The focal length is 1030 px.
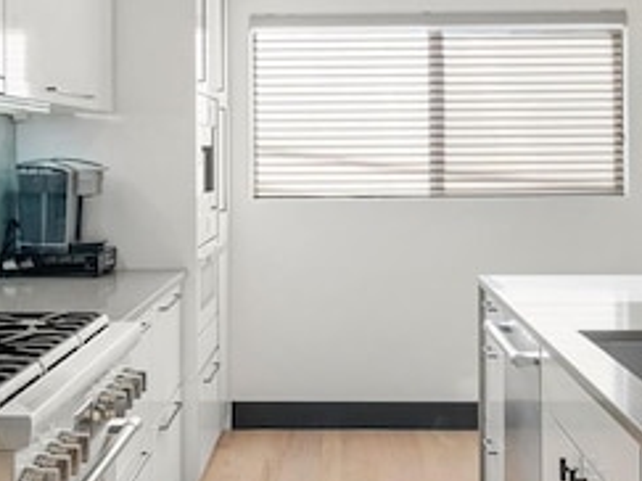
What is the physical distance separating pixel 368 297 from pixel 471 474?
1006 millimetres

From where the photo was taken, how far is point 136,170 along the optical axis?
3.76m

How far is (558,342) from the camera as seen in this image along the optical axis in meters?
2.22

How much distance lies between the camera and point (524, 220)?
482 cm

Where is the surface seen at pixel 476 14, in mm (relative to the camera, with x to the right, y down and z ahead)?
(721, -1048, 4714)

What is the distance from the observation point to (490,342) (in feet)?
10.4

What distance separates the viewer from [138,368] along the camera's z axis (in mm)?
2826

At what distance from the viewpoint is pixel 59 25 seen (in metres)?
3.01

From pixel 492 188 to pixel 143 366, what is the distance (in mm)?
2371

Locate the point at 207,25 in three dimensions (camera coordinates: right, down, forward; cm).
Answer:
(-45, -85, 403)

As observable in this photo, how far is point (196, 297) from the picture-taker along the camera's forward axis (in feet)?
12.4

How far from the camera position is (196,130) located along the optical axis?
3.81 meters

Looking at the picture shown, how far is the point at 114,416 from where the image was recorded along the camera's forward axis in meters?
2.38

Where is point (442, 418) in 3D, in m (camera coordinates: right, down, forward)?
(0.56, 0.82, 4.88)

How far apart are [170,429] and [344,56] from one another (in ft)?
6.71

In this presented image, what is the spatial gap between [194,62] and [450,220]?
1623 mm

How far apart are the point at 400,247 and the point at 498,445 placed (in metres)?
1.77

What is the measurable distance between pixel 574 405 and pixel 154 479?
1.54m
